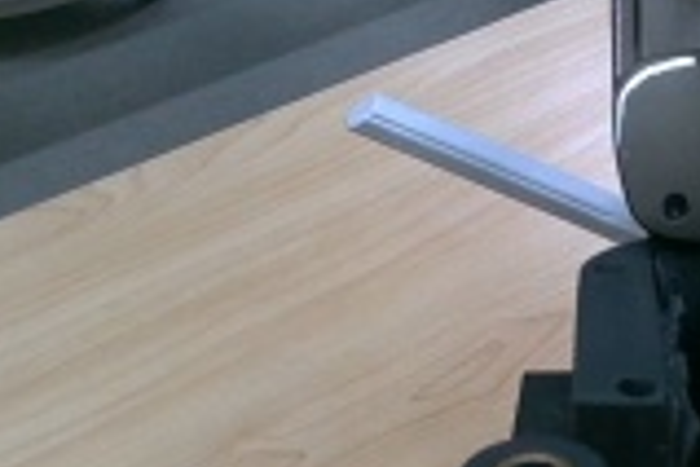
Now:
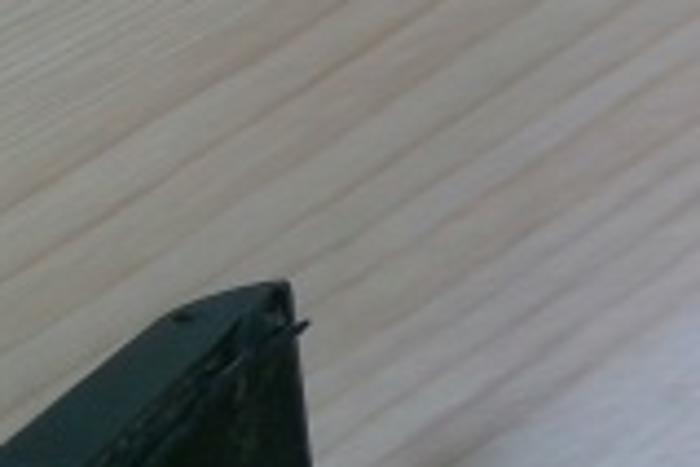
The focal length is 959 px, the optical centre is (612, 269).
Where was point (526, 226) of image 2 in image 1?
out of view
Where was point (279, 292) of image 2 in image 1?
on the gripper
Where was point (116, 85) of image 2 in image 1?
out of view
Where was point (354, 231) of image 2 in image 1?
out of view
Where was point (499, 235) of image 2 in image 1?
out of view
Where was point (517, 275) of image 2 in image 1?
out of view
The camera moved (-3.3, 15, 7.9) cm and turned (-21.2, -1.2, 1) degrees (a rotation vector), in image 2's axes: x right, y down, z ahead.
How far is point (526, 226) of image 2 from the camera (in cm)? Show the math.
In image 1: out of view, so can't triangulate
Depth: about 13.4 cm
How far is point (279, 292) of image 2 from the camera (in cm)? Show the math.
In image 1: it moves with the camera, so can't triangulate
Depth: about 9.3 cm
